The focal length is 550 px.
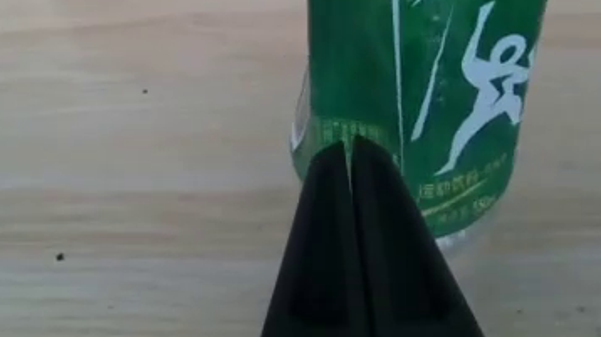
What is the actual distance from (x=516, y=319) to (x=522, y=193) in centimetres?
5.2

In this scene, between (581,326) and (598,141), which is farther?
(598,141)

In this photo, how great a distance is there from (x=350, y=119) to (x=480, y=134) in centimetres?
3.6

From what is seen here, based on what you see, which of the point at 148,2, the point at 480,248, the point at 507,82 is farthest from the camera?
the point at 148,2

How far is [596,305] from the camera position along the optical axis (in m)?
0.152

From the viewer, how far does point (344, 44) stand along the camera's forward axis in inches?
5.00

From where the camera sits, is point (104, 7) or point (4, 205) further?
point (104, 7)

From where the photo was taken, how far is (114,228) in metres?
0.195

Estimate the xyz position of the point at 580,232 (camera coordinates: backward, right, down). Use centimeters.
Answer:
(-17.2, 8.8, 2.0)

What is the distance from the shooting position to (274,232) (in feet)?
0.600

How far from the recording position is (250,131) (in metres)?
0.223

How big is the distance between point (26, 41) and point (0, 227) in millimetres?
152

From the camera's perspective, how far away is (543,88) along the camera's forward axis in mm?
232

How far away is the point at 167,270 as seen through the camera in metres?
0.178

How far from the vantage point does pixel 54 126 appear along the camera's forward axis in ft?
0.809

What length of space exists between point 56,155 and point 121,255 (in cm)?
7.1

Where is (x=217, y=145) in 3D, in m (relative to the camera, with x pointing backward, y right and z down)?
(-0.221, -0.033, -0.009)

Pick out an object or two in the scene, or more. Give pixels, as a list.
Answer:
- green bottle (438,32)
